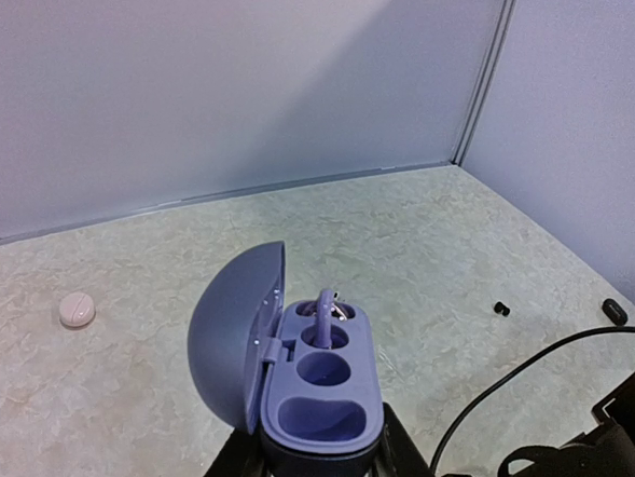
- the surface at (483, 365) depth estimate: 44.2 centimetres
- foreground pick, the surface at (527, 324) vs the surface at (25, 414): the surface at (25, 414)
- nearer the camera, the surface at (304, 2) or the surface at (536, 428): the surface at (536, 428)
- measured depth of the surface at (354, 172): 82.5 centimetres
- the surface at (270, 52) distance to camera: 55.5 centimetres
- the surface at (25, 414) ↔ the surface at (354, 172) distance: 75.8 centimetres
- range the surface at (304, 2) to the surface at (483, 365): 61.9 centimetres
